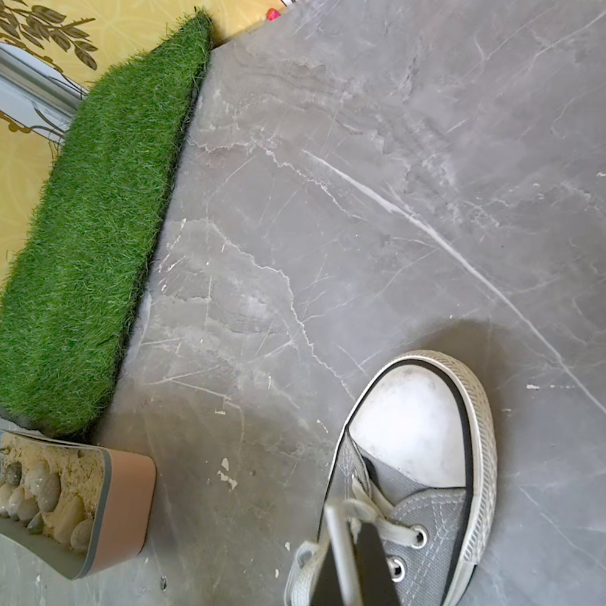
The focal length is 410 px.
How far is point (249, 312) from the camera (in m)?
0.35
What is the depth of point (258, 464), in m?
0.30
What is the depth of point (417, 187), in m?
0.29
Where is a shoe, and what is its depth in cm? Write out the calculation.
Location: (414, 468)
Endpoints: (332, 469), (489, 528)
Apparent size = √((489 - 332)² + (528 - 469)²) = 168 px
Actual size ≈ 8.2 cm
Distance from the camera = focal length × actual size / apparent size = 410 × 8.2 / 168 = 20.0 cm
